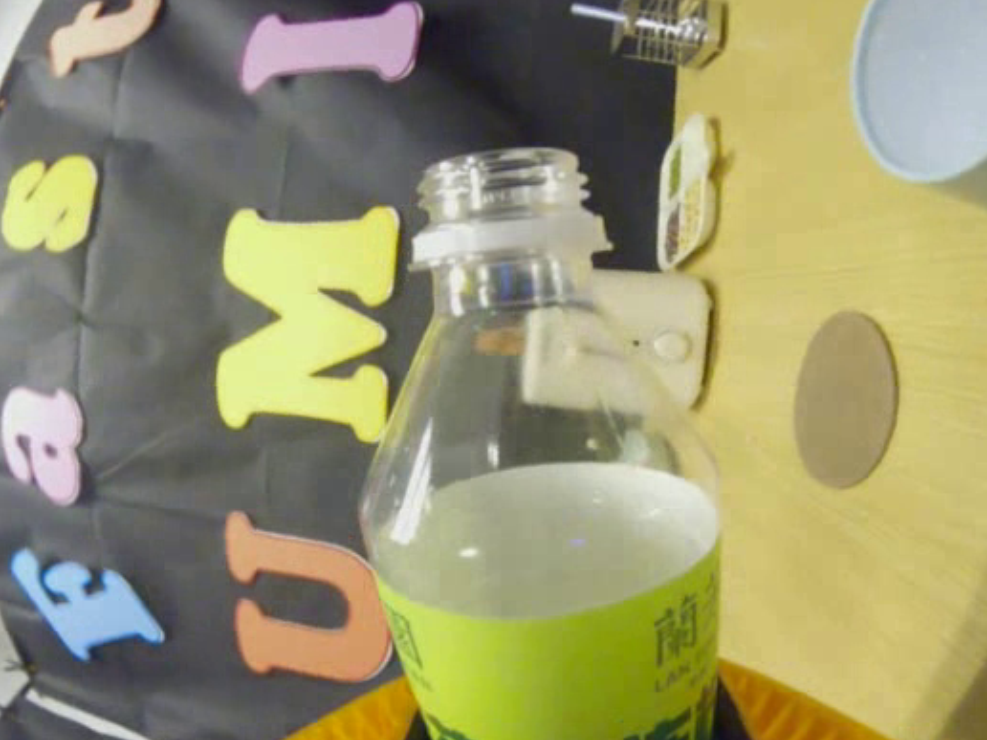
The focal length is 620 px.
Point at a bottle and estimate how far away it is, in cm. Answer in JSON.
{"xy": [540, 475], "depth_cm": 8.1}
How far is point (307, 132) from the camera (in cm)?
70.9
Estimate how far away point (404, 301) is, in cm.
76.2
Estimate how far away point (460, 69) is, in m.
0.692
